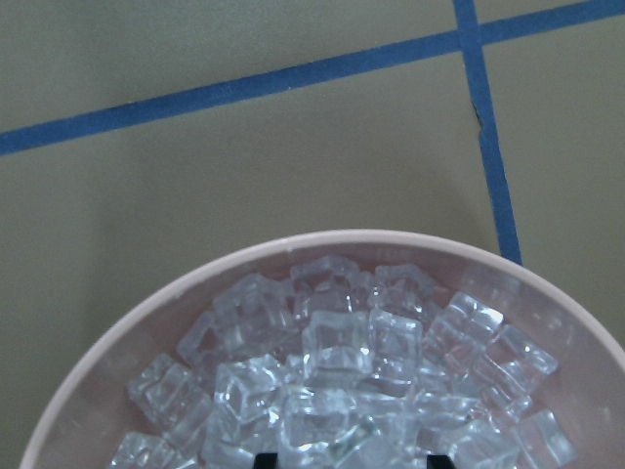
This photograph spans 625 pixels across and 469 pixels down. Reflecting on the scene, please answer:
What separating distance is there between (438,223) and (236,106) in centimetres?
11.3

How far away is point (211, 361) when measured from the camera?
17.4 cm

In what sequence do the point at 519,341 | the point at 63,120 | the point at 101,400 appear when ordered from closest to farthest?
the point at 101,400
the point at 519,341
the point at 63,120

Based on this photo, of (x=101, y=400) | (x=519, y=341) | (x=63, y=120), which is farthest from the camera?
(x=63, y=120)

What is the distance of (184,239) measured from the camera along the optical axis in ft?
0.710

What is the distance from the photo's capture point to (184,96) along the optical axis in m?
0.211

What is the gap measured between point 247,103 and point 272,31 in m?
0.035

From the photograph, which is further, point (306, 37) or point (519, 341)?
point (306, 37)

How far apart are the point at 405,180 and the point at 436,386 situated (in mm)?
97

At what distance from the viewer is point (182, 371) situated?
173mm

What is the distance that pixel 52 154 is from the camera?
0.210m

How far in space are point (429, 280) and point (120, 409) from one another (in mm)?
125

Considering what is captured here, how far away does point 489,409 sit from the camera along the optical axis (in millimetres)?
177

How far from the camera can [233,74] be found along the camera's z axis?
0.692ft

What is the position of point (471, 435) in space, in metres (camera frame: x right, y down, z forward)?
(0.060, 0.077, 0.173)

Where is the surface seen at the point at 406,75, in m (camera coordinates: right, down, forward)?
(0.044, -0.075, 0.215)

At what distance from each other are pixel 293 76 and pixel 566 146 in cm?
13.8

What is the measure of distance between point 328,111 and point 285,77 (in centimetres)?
2.6

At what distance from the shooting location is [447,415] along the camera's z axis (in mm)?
174

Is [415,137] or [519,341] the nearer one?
[519,341]

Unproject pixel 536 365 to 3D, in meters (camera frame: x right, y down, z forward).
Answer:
(0.084, 0.050, 0.169)

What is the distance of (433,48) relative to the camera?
0.705 ft

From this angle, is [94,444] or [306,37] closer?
[94,444]
